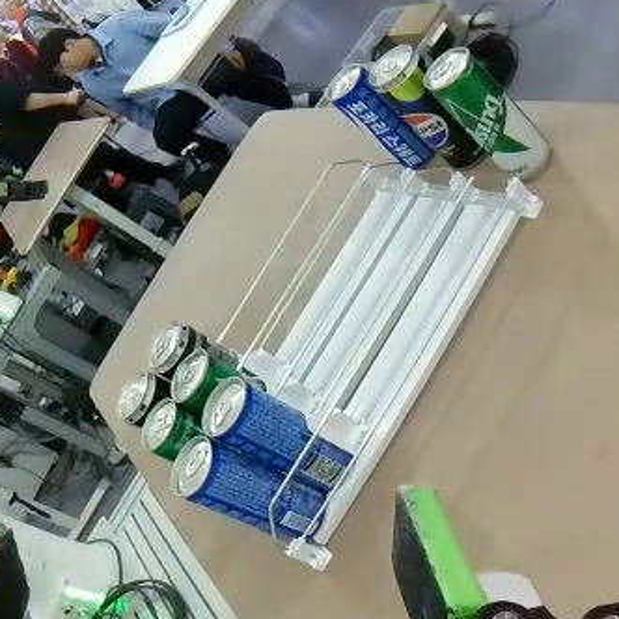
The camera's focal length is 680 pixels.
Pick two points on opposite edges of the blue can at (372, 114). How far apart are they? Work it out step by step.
True size ~ 13.4 cm
Edge pixels: (338, 74), (417, 166)
Size in the image = sqrt((417 - 338)**2 + (166 - 74)**2) = 121 px
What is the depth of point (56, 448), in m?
3.54
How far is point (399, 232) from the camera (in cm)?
69.4
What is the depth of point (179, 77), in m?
1.96
